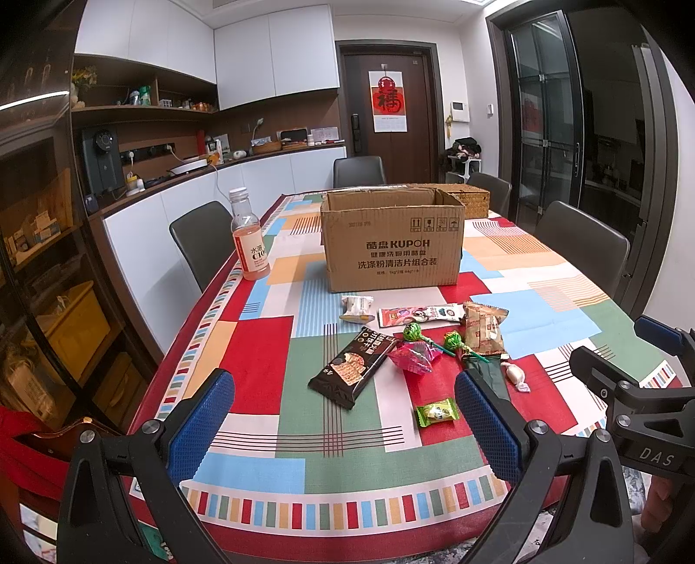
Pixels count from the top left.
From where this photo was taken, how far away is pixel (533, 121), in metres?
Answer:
1.253 m
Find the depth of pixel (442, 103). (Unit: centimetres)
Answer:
193.9 cm
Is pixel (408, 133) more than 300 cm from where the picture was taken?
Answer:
No
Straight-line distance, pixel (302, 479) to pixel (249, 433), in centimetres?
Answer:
8.2 cm
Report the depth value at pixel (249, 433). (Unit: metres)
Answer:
0.251 m
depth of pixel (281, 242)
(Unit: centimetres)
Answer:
71.5 cm
